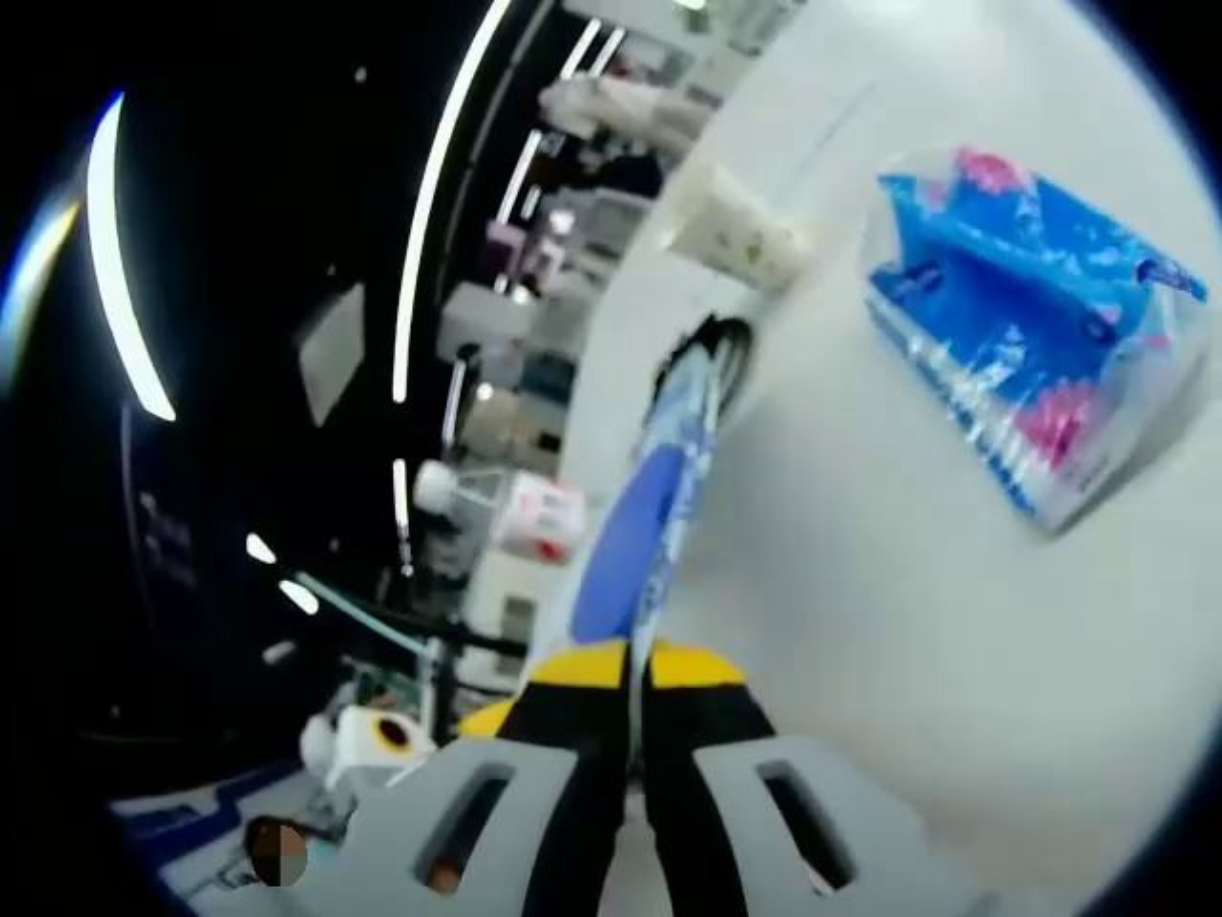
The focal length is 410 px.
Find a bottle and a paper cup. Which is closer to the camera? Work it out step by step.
Bottle: pixel (531, 516), depth ≈ 25.4 cm
Paper cup: pixel (728, 230), depth ≈ 20.5 cm
Comparison: 20.5 < 25.4
Answer: paper cup
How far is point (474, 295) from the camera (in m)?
4.781
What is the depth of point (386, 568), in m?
4.619
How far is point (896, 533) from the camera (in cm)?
12.4
